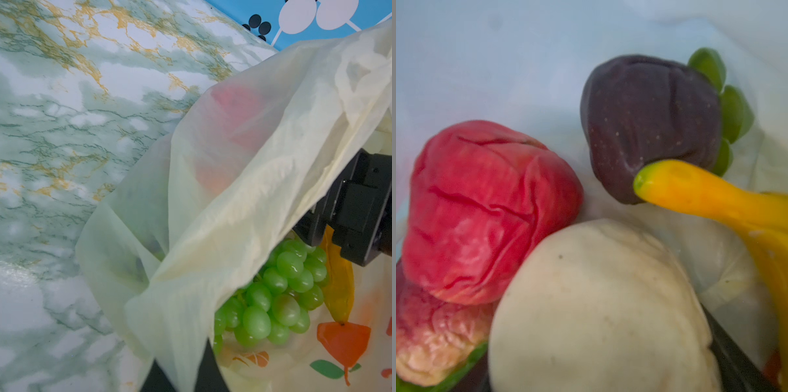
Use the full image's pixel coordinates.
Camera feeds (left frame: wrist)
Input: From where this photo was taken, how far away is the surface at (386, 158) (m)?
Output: ~0.138m.
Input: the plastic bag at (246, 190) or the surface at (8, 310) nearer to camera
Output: The plastic bag at (246, 190).
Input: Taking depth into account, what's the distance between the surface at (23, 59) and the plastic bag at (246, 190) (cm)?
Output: ~22.2cm.
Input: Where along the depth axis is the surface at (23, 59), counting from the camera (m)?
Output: ~0.174m.
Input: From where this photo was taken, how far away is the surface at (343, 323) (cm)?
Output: ~20.2cm.
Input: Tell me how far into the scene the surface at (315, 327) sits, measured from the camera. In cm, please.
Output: ~20.5cm.
